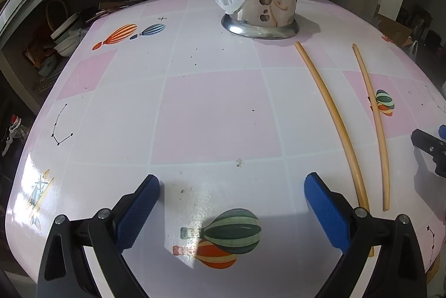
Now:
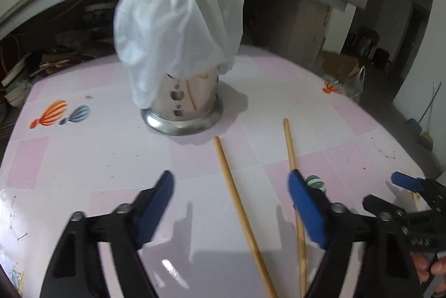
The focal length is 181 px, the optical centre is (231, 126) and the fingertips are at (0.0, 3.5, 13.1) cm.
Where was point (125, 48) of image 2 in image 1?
out of view
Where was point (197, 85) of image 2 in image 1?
out of view
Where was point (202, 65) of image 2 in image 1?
out of view
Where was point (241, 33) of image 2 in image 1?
out of view
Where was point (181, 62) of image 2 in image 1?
out of view
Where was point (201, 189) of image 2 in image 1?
[289, 75]
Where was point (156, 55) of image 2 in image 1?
out of view
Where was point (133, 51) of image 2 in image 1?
out of view
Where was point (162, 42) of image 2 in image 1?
out of view
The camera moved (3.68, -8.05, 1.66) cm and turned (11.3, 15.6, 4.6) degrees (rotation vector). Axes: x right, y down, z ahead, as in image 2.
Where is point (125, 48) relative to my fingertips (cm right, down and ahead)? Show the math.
Same point in image 1: out of view, so can't triangulate
Depth: about 14.5 cm
Right of the camera: about -10.7 cm
Down from the camera: about -7.9 cm
Offset = (right, down, depth) - fingertips = (-10.7, -7.9, 14.5) - (0.0, 3.5, 13.1) = (-10.7, -11.4, 1.4) cm
Between the fingers? no
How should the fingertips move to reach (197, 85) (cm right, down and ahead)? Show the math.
Same point in image 1: out of view, so can't triangulate
Depth: about 19.0 cm
Right of the camera: about -3.7 cm
Down from the camera: about -4.4 cm
Offset = (right, down, depth) - fingertips = (-3.7, -4.4, 19.0) - (0.0, 3.5, 13.1) = (-3.7, -7.9, 5.9) cm
Between the fingers? no
